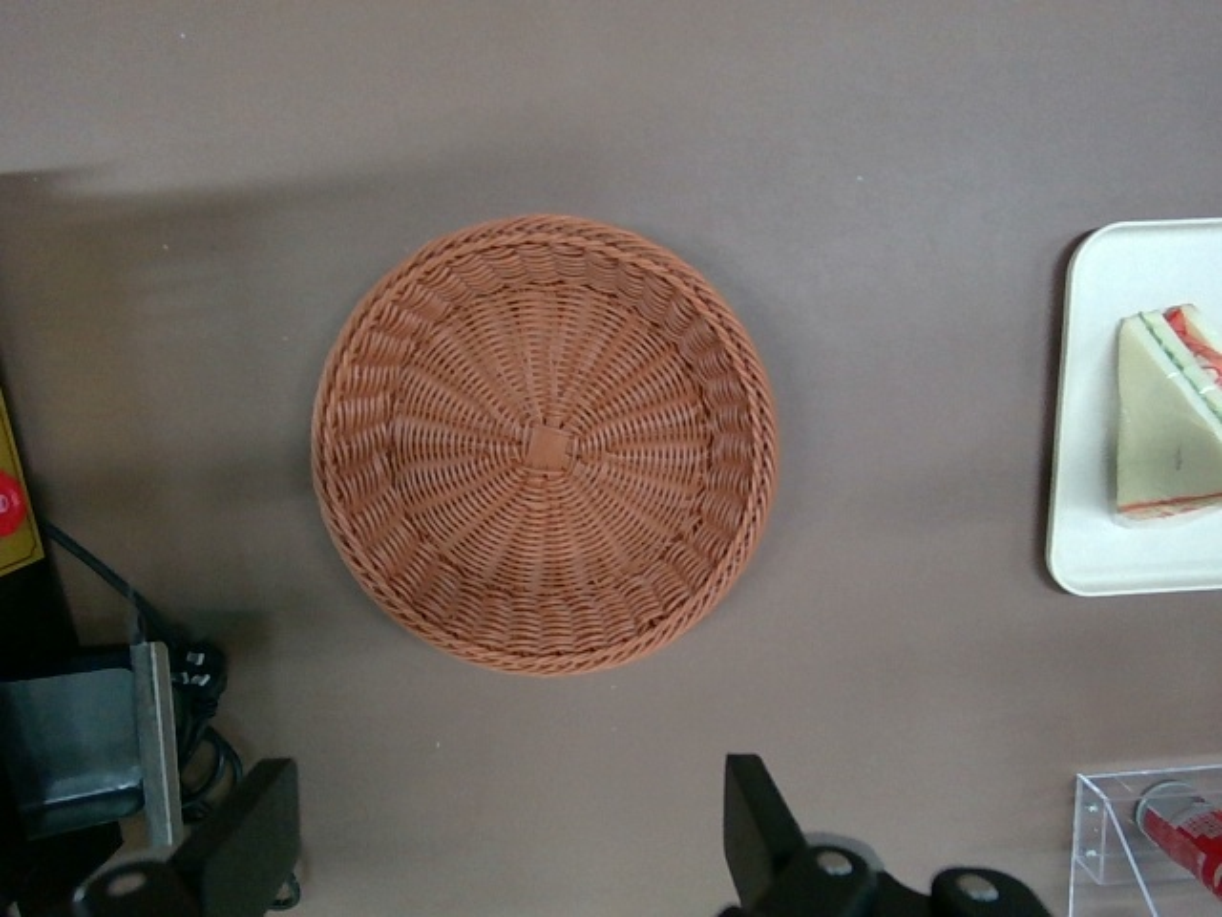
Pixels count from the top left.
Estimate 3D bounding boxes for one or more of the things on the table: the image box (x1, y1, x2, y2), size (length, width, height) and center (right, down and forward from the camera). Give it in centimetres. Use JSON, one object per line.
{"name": "round wicker basket", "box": [313, 216, 777, 674], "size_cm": [28.3, 27.9, 5.9], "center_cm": [-4.2, -0.4, 48.8]}

